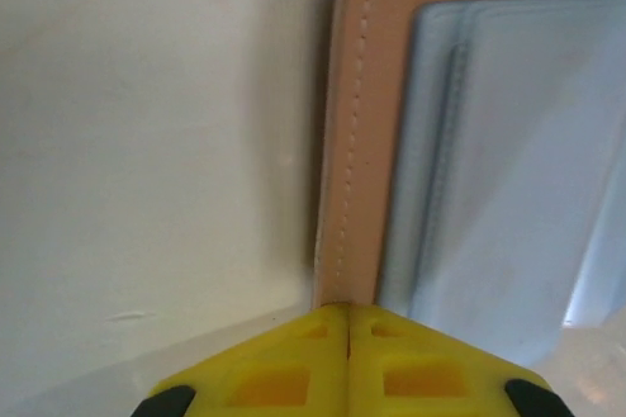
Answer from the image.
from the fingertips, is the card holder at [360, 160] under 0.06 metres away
yes

